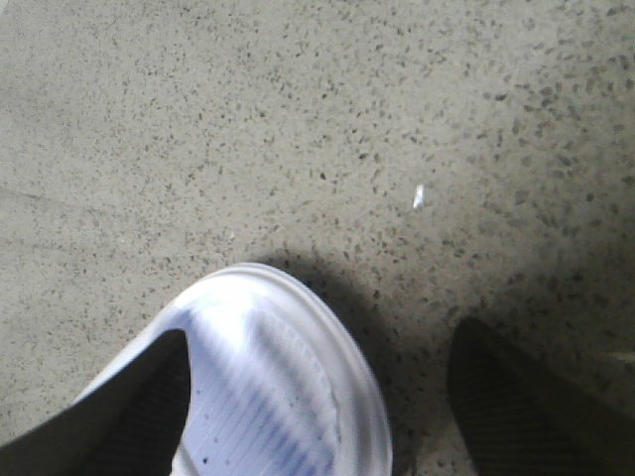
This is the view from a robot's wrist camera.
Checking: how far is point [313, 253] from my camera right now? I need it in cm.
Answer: 16.7 centimeters
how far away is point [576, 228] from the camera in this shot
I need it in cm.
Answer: 11.9 centimeters
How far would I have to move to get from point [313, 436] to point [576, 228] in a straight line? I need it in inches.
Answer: 3.6 inches
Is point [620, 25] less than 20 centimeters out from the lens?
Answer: Yes
